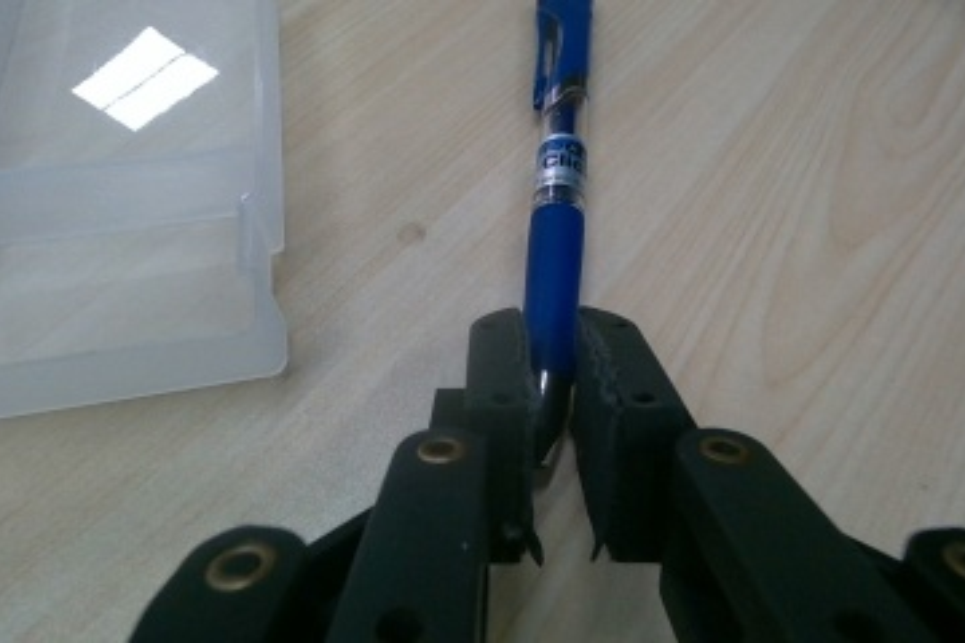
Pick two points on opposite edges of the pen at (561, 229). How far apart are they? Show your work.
Physical size: about 1.0 cm
Endpoints: (532, 228), (583, 231)
Apparent size = sqrt((583 - 532)^2 + (231 - 228)^2) = 51 px
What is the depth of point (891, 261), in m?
0.14
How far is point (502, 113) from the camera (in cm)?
15.2
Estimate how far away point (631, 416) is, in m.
0.07
